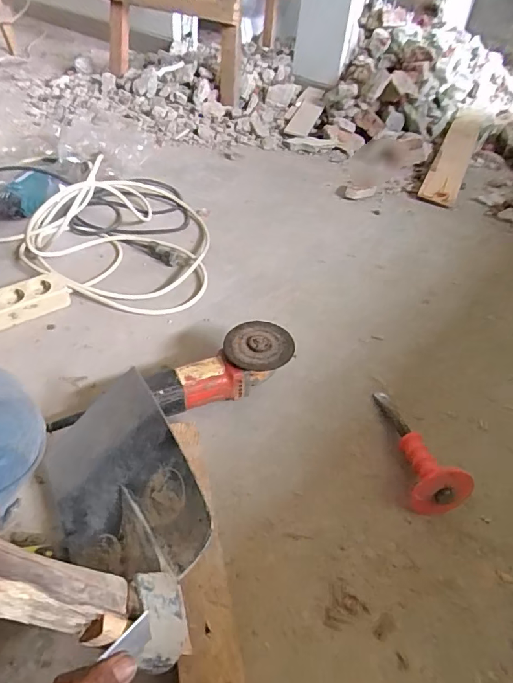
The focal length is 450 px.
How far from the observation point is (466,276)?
976 mm

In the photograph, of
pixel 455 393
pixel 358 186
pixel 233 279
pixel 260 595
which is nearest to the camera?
pixel 260 595

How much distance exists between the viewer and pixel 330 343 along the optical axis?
2.568 ft

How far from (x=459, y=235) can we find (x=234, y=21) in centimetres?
102.4

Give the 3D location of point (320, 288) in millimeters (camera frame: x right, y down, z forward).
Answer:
(130, -108, 906)

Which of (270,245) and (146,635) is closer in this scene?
(146,635)

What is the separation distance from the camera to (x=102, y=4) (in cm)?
216.6

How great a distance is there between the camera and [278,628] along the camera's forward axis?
45.5cm

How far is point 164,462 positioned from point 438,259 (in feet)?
2.749

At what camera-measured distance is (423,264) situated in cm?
101.3

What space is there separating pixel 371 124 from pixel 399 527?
4.645 ft

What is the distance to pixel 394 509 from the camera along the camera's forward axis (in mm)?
557

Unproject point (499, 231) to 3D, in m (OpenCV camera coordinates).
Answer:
(0.632, -0.286, 1.159)

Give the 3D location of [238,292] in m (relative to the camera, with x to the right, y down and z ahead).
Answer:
(-0.035, -0.097, 0.875)

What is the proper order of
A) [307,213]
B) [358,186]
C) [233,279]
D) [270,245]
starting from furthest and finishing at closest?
[358,186] → [307,213] → [270,245] → [233,279]

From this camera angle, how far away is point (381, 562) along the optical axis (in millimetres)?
508

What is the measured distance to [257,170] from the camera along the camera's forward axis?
52.38 inches

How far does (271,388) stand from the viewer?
0.686m

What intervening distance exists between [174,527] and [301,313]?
0.512m

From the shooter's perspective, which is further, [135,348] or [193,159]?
[193,159]

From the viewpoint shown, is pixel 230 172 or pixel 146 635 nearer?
pixel 146 635

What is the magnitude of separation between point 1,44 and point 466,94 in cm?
213.2

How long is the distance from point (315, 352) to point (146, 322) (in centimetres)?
30.0
